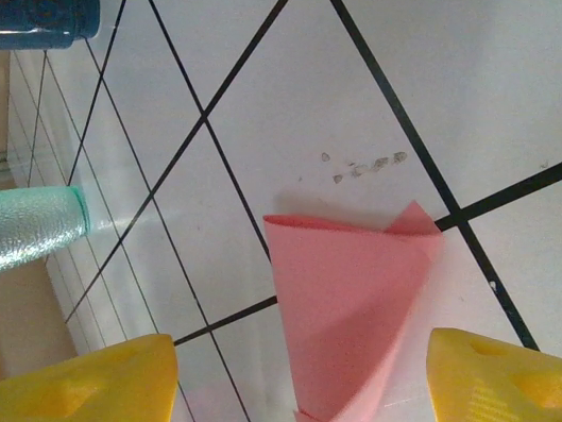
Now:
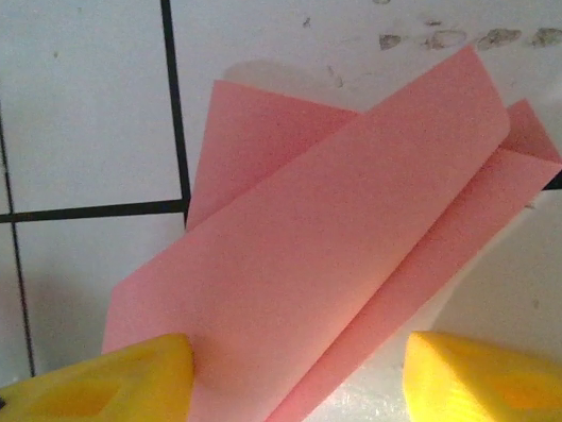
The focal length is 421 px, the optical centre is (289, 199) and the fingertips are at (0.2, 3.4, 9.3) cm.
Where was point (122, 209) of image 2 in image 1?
[259, 306]
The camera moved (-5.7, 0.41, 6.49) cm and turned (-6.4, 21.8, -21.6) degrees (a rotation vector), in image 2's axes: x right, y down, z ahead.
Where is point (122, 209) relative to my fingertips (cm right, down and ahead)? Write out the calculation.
In image 1: (259, 306)
Lens distortion: small
Without the rotation = (259, 306) rotated by (6.4, -21.8, 21.6) degrees = (57, 215)
Shift in x = 57 - 122 = -65 px
Pixels from centre = 57 - 289 = -232 px
Depth = (focal length * move right - pixels from centre * move ahead) / shift = (421 * (-5.7) - (-232) * 6.49) / (-65) = (-2399.7 - (-1505.68)) / (-65) = -894.02 / (-65) = 13.8 cm
Right of the camera = (x - centre x) * depth / focal length = (122 - 289) * 13.8 / 421 = -5.5 cm
Down from the camera = (y - centre y) * depth / focal length = (209 - 199) * 13.8 / 421 = 0.3 cm
From the fingertips = (right, down, depth) - fingertips = (-5.5, 0.3, 13.8) - (0.2, 3.4, 9.3) = (-5.7, -3.1, 4.5) cm
Between the fingers? no
